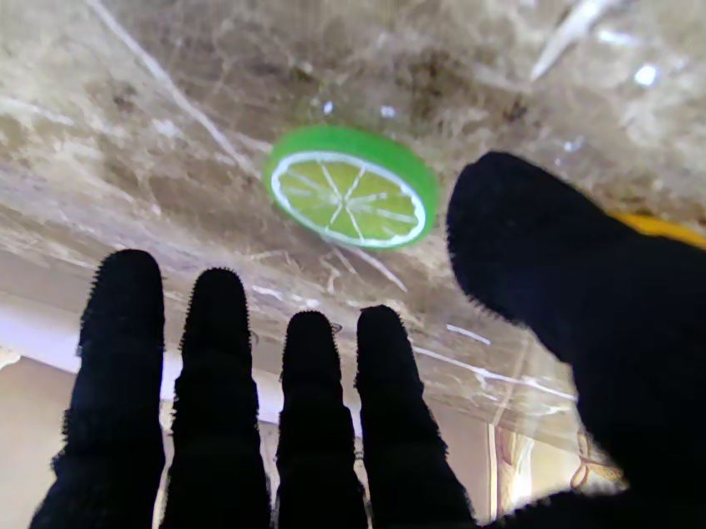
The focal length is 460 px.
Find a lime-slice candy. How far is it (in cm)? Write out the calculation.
Pixel: (350, 182)
Endpoints: (269, 164), (435, 211)
Size in the image = √((435 - 269)² + (211 - 164)²) = 173 px
True size ≈ 5.0 cm
Distance = focal length · true size / size in the image = 460 · 5.0 / 173 = 13.3 cm
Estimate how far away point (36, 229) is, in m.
0.32
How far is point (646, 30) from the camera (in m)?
0.07
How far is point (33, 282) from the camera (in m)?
0.41
